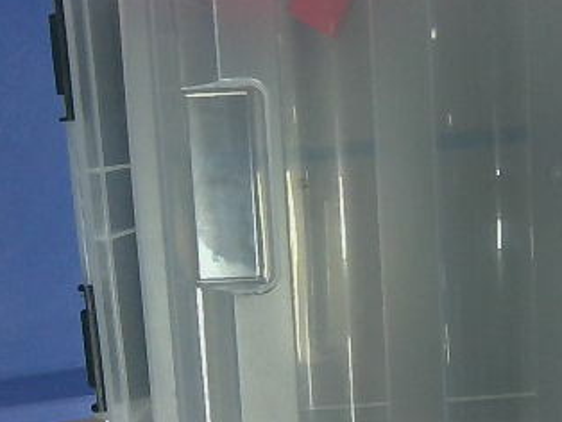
[INFO] pixel (47, 90) distance from viewpoint (mm): 509
[INFO] deeper object, pixel (90, 285) vs pixel (63, 190): pixel (63, 190)
[INFO] pixel (20, 270) camera range (mm): 526
